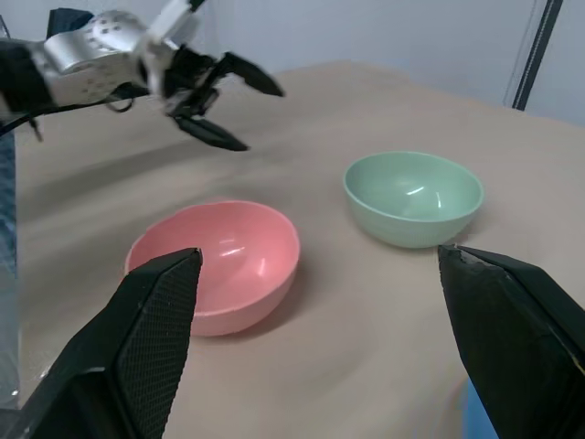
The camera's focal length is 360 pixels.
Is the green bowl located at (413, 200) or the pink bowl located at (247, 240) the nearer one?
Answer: The pink bowl.
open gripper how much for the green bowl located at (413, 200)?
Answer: 12 cm, roughly.
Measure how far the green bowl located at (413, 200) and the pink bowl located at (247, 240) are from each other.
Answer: ~19 cm
